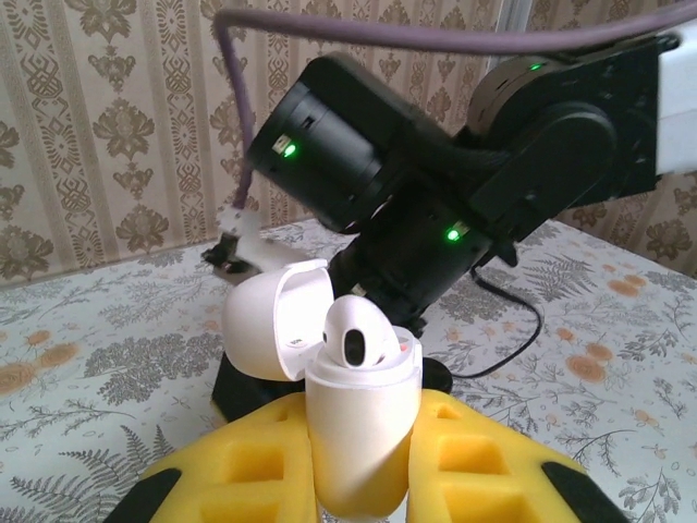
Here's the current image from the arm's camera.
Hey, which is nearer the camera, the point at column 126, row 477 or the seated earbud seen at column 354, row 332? seated earbud seen at column 354, row 332
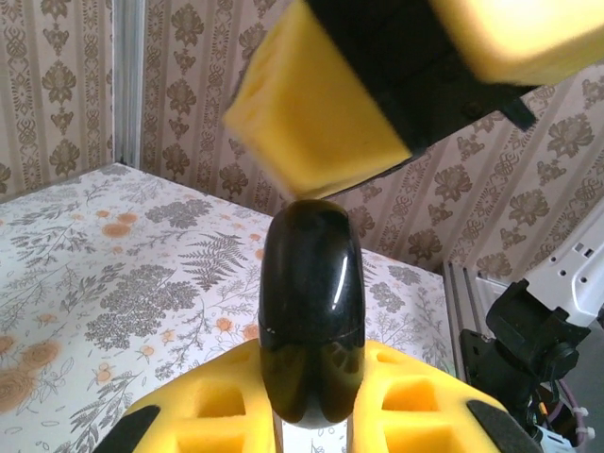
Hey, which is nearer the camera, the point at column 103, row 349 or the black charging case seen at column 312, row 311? black charging case seen at column 312, row 311
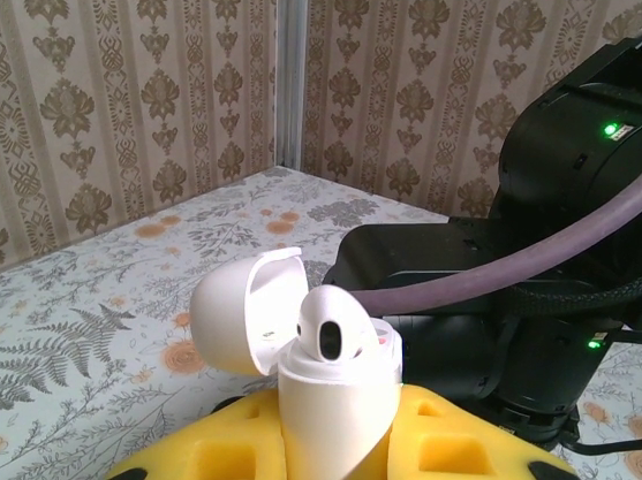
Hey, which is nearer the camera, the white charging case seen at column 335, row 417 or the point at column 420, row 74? white charging case seen at column 335, row 417
